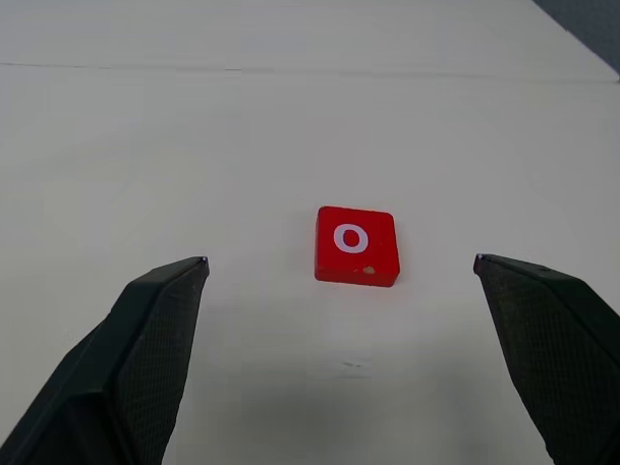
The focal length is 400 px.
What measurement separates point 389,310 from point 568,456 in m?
0.094

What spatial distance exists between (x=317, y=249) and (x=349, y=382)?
0.054m

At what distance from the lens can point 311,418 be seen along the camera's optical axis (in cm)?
12.2

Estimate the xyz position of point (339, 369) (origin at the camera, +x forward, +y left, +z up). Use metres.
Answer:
(0.140, -0.010, -0.048)

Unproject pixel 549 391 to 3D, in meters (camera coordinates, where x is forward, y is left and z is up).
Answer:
(0.075, -0.044, -0.029)

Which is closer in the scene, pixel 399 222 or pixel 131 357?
pixel 131 357

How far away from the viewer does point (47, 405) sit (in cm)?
5.6

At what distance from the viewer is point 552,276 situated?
8.0 centimetres

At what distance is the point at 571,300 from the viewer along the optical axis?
7.2 cm

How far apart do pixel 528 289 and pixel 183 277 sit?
71mm

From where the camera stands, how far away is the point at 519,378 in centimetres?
8.5

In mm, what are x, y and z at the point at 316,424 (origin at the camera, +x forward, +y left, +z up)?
(121, -2, -58)

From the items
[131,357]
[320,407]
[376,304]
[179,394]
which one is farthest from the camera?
[376,304]

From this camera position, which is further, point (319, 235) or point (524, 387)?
point (319, 235)

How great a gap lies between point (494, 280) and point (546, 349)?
23mm

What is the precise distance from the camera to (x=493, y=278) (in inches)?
3.81

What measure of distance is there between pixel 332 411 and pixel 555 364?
72mm

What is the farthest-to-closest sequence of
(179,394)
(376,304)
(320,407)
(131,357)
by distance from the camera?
1. (376,304)
2. (320,407)
3. (179,394)
4. (131,357)

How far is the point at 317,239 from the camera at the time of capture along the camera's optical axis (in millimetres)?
171

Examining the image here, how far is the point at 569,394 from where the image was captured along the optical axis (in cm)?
6.9

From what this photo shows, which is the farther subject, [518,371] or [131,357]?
[518,371]

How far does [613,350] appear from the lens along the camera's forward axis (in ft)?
0.204
